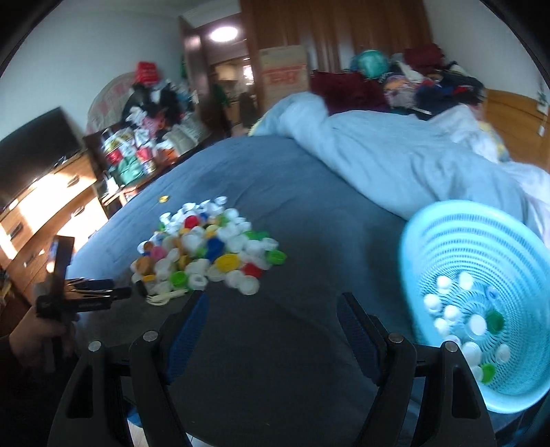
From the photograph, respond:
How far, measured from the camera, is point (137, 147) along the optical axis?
1326 mm

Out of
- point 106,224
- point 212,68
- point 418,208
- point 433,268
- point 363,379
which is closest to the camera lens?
point 363,379

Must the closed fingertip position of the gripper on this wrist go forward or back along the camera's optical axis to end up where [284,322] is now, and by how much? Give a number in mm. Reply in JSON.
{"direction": "forward", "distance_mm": 138}

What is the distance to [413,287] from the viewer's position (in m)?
0.168

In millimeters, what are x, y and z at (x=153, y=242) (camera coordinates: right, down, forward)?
(-250, 10, 400)

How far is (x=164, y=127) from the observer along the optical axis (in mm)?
1558

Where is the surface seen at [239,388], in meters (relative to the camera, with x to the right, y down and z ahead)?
(-0.036, 0.173, 0.198)

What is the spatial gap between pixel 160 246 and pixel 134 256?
111 millimetres

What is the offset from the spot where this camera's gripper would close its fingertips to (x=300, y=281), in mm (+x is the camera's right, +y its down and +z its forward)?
(46, 32, 197)

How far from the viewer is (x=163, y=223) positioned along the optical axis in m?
0.493

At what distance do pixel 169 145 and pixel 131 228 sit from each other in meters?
1.293

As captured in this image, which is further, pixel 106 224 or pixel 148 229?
pixel 106 224

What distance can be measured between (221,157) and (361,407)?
3.440 ft

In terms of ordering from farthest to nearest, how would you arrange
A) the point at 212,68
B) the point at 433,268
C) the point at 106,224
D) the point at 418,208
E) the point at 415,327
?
1. the point at 212,68
2. the point at 106,224
3. the point at 418,208
4. the point at 433,268
5. the point at 415,327

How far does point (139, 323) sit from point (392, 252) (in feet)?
1.527

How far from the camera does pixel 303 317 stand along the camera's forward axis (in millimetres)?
271

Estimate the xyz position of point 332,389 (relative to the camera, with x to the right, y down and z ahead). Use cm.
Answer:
(6.9, 16.9, 18.5)

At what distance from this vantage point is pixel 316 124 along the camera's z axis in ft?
2.452

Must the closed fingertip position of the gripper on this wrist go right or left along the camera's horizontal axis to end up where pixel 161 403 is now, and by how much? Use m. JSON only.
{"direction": "left", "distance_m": 0.032}

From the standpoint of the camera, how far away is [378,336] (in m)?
0.070

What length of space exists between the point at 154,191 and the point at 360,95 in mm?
1485

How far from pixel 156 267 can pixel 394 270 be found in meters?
0.424

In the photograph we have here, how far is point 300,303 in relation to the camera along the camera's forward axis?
0.292 m

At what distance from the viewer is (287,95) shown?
4.712 ft

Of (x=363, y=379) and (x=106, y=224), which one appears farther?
(x=106, y=224)

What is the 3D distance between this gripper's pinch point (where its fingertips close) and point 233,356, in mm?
159

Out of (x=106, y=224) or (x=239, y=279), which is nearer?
(x=239, y=279)
